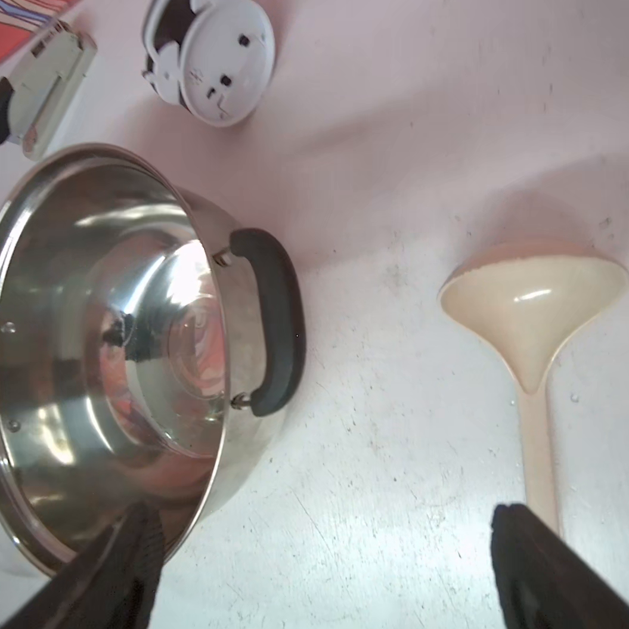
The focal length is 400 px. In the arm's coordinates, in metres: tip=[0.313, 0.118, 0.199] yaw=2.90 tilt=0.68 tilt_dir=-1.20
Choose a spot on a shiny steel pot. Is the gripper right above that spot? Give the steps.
Shiny steel pot: at (128, 348)
Where the gripper would land: (457, 401)
Error right in the picture ≈ -0.317 m
Error up in the picture ≈ 0.027 m
Picture right, in the arm's axes = (cos(yaw), sin(yaw)) = (cos(2.90), sin(2.90)) = (-0.971, 0.239)
Picture up, in the arm's axes = (-sin(yaw), cos(yaw)) = (-0.239, -0.971)
Move = error right × picture right + error up × picture up = -0.317 × (-0.971, 0.239) + 0.027 × (-0.239, -0.971) = (0.301, -0.102) m
Goal = tip + move = (0.313, 0.118) + (0.301, -0.102) = (0.614, 0.016) m
Length of the move = √(0.301² + (-0.102)²) = 0.318 m
Lined up (within 0.02 m)? 0.318 ≥ 0.02, so no
